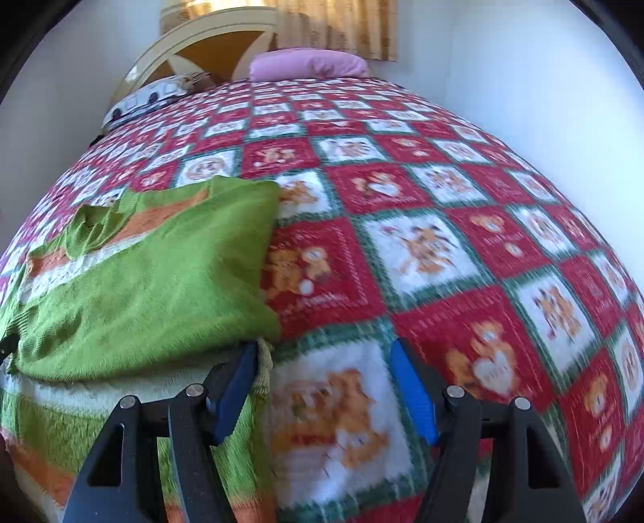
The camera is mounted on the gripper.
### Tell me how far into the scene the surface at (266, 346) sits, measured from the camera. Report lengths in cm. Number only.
11.1

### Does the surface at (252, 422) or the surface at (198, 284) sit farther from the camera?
surface at (198, 284)

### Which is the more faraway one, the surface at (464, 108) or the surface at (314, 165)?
surface at (464, 108)

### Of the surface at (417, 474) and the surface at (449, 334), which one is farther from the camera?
surface at (449, 334)

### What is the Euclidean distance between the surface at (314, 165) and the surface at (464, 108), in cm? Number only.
181.6

